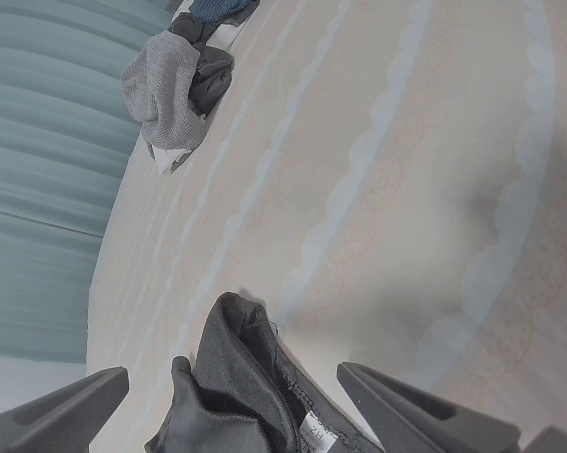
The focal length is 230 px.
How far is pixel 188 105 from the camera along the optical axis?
24.6 cm

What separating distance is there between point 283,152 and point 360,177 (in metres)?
0.067

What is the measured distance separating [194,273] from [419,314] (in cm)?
18.4

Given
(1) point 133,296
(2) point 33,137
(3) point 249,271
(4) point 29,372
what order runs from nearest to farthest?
(3) point 249,271, (1) point 133,296, (2) point 33,137, (4) point 29,372

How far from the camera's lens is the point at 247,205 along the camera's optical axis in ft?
0.584

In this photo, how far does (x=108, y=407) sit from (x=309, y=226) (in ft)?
0.424

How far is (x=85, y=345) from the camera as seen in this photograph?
4.772 feet

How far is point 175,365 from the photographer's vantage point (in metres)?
0.154

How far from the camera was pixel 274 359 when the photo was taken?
11.5cm

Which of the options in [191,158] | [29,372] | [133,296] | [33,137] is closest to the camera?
[191,158]

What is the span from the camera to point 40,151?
2.717 feet

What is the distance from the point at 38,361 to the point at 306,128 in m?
2.853

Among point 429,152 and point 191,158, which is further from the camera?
point 191,158

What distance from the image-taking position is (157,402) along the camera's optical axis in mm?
187

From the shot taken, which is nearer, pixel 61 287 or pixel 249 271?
pixel 249 271

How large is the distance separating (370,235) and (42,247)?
1.852 metres

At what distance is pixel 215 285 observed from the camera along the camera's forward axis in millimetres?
176

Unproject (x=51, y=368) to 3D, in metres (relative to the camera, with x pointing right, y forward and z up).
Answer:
(-2.190, 1.214, -1.359)

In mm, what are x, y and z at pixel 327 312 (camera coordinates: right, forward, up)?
(23, 111, -42)

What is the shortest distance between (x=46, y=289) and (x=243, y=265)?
198.7cm

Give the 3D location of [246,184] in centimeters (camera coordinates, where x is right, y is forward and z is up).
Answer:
(-3.0, 18.7, 3.5)

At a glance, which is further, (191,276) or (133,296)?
(133,296)

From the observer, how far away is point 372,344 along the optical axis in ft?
0.300
